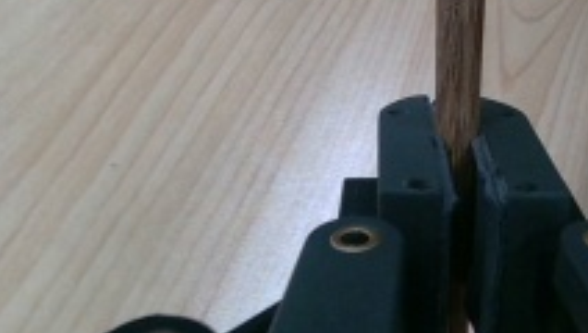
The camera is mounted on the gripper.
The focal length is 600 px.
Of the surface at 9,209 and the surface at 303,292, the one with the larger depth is the surface at 9,209.
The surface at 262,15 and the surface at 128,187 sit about 7.6 centimetres from each other.
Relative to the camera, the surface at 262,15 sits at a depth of 21.8 centimetres.
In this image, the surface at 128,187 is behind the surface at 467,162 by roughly 9.5 centimetres.
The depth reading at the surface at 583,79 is 17.4 centimetres.
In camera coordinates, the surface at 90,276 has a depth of 17.2 centimetres.
